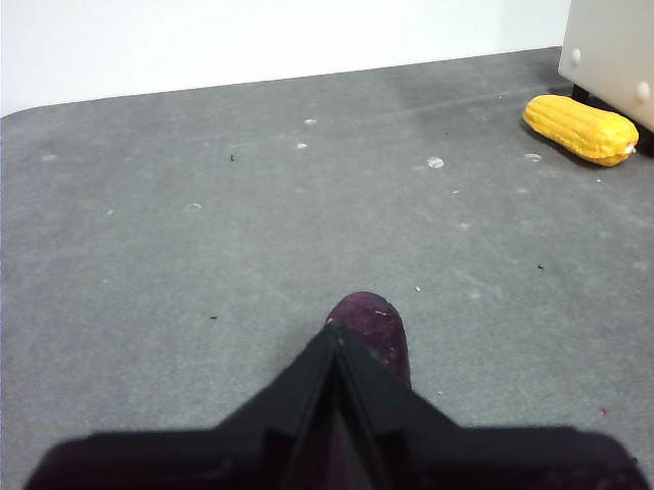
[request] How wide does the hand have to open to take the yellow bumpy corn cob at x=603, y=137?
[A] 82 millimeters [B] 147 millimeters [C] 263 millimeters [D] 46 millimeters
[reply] D
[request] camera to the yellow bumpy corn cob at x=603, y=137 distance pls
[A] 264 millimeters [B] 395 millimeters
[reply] B
